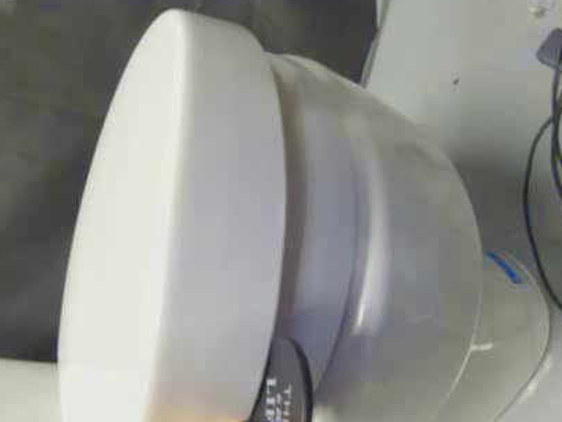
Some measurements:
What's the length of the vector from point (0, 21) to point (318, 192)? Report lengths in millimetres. 676
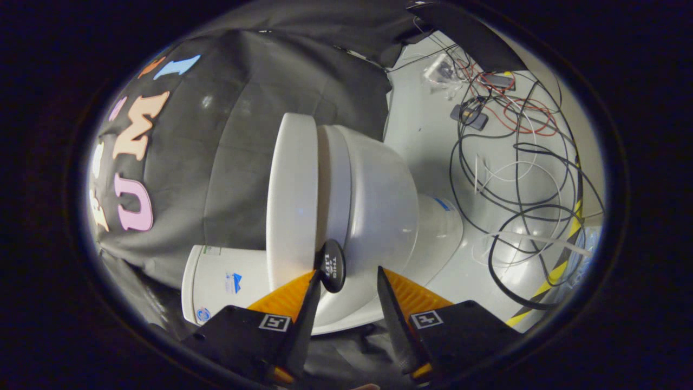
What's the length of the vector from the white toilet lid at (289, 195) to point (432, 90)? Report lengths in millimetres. 732
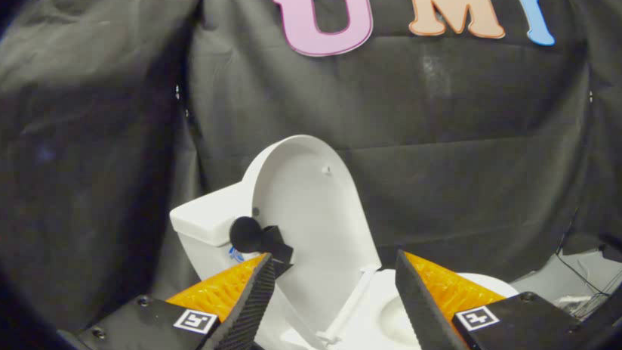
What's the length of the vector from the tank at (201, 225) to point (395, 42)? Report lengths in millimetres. 703
